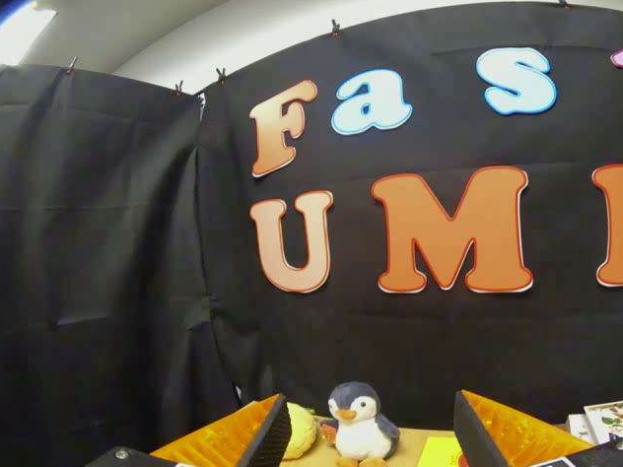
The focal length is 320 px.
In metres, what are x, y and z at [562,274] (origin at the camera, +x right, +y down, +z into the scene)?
(0.533, 0.088, 0.537)

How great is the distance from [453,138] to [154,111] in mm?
1185

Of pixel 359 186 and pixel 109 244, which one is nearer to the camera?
pixel 359 186

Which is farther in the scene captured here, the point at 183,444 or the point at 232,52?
the point at 232,52

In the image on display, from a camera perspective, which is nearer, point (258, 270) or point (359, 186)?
point (359, 186)

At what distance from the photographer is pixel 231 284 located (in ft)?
3.627

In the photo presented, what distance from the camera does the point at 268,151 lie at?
41.75 inches

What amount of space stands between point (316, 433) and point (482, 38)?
123.0cm

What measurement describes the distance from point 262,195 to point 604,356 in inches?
43.68

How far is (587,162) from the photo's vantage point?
51.2cm

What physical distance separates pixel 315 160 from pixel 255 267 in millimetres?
443

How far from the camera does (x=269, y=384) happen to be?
3.458 feet

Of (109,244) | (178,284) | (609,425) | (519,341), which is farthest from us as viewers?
(178,284)

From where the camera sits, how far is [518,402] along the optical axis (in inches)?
21.82

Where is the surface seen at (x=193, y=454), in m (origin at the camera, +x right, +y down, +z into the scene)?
(-0.046, 0.085, 0.082)

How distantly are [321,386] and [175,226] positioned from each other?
828 millimetres

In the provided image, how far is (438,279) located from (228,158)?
898 millimetres

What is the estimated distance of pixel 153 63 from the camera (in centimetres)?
144.6

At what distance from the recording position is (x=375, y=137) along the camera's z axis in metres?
0.827

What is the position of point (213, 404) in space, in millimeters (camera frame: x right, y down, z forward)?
(-392, 694, 994)

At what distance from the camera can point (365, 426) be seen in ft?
1.665

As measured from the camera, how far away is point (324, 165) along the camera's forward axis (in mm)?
919

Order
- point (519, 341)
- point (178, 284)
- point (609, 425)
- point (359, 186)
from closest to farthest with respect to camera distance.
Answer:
point (609, 425) < point (519, 341) < point (359, 186) < point (178, 284)
